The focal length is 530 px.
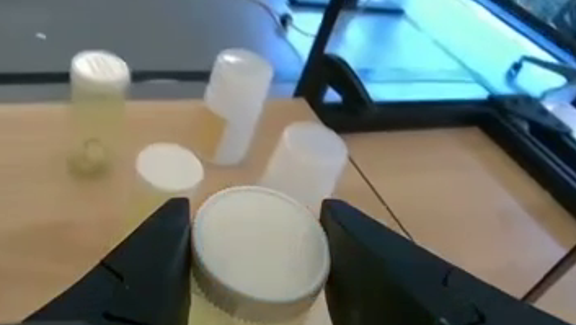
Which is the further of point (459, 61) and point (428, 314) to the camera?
point (459, 61)

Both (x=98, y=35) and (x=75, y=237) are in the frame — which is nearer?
(x=75, y=237)

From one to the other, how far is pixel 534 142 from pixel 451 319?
49.8 centimetres

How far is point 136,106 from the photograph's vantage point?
0.32 m

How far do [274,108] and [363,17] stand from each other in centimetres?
278.6

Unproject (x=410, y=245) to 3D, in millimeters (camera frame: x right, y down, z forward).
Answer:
(18, 13, 86)

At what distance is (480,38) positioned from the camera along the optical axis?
10.481 ft

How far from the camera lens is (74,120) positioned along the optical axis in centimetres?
25.1

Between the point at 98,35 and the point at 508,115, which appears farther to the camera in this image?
the point at 98,35

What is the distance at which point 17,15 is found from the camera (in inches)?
75.93

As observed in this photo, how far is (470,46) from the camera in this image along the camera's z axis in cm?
305.3

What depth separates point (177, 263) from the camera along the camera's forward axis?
0.08 m

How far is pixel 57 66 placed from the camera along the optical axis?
1.78 metres

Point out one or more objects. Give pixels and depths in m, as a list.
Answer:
- whitish cap [256, 247]: 0.097 m

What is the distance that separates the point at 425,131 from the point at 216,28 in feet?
6.56

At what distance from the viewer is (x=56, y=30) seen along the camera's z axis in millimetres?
1940

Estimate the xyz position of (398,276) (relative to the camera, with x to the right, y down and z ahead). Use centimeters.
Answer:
(1.5, 1.5, 7.6)

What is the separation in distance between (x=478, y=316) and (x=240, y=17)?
2577 millimetres
